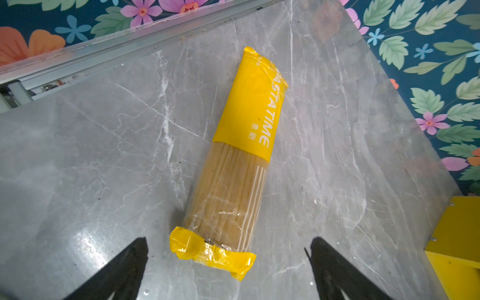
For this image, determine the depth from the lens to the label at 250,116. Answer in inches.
8.5 inches

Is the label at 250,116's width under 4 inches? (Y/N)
Y

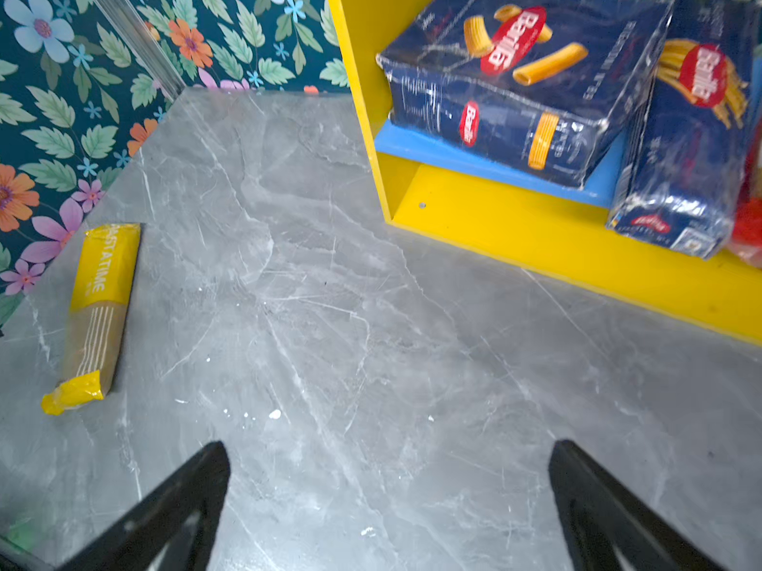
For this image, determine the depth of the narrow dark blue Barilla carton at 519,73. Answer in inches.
10.1 inches

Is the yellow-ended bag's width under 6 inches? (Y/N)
Y

